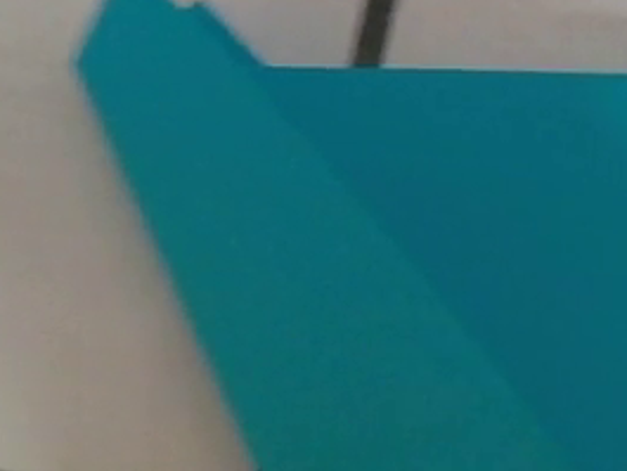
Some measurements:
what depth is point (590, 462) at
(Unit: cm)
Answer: Roughly 10.7 cm.
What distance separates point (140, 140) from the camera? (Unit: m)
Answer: Depth: 0.109 m.
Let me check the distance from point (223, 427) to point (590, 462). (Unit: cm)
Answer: Approximately 4.5 cm.
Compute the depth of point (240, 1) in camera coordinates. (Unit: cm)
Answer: Point (240, 1) sits about 11.9 cm away.
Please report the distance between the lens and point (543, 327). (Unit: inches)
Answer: 4.2 in, roughly.
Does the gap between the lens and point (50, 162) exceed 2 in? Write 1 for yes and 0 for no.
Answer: 1
